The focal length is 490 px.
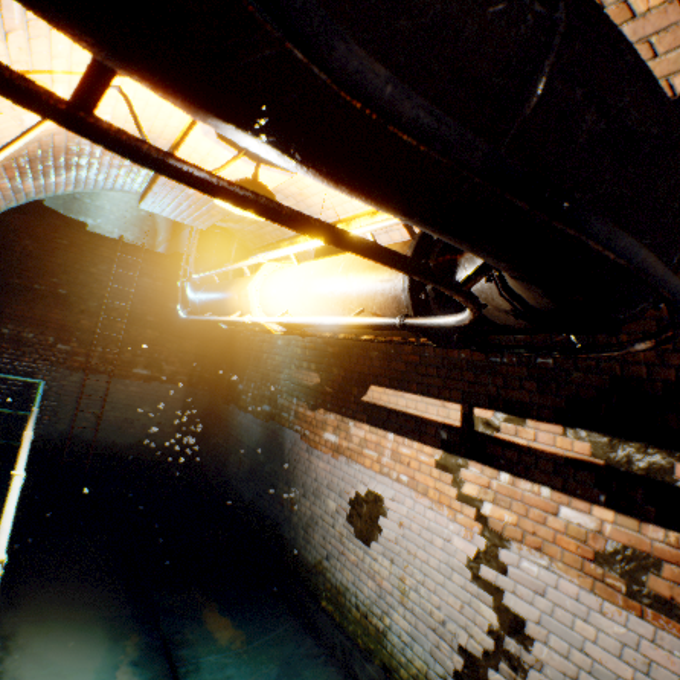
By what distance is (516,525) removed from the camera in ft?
11.7

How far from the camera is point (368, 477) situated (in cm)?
527

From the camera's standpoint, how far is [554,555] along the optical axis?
10.7 ft

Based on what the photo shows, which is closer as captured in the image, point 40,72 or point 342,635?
point 40,72

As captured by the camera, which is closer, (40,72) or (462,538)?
(40,72)

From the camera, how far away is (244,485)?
8.16m

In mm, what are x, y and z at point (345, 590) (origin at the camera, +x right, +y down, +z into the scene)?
(66, 2692, 5188)

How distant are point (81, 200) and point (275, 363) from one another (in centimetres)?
1909

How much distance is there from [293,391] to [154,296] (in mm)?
4751

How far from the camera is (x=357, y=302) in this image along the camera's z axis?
2609mm

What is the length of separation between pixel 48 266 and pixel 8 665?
6983 millimetres

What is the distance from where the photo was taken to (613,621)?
2860 mm

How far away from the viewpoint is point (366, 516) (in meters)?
5.05

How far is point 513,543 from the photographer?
11.6ft

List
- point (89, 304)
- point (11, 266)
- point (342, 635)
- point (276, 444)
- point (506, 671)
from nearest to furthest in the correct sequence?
point (506, 671), point (342, 635), point (276, 444), point (11, 266), point (89, 304)

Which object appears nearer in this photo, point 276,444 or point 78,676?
point 78,676

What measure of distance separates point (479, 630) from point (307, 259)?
3.93 metres

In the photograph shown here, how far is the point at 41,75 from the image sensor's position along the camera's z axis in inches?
107

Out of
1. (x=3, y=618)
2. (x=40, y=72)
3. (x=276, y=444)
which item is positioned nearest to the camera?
(x=40, y=72)

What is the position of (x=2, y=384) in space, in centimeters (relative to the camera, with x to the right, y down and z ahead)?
(-618, 83, 913)

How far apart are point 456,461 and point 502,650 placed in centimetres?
140

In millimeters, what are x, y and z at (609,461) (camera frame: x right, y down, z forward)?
(1680, 756, 2976)

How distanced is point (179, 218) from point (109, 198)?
1957 centimetres
